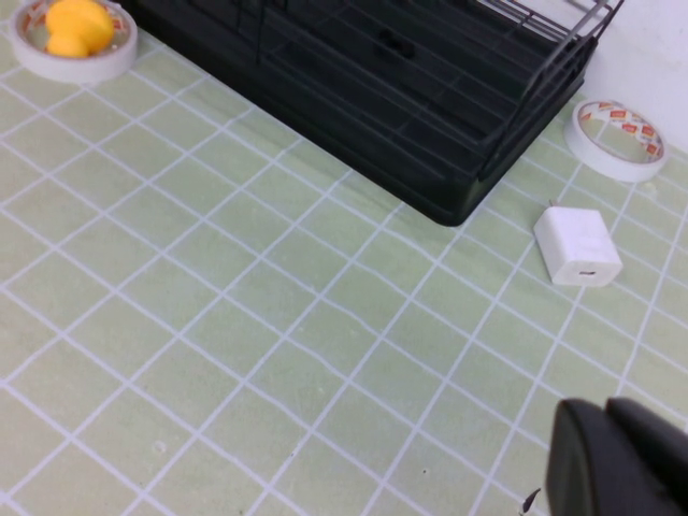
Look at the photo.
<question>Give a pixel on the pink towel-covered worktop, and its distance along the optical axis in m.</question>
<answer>The camera can't see the pink towel-covered worktop from here.</answer>
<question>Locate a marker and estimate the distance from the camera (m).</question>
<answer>I can't see the marker here.</answer>
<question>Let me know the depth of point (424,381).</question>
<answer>roughly 0.401m</answer>
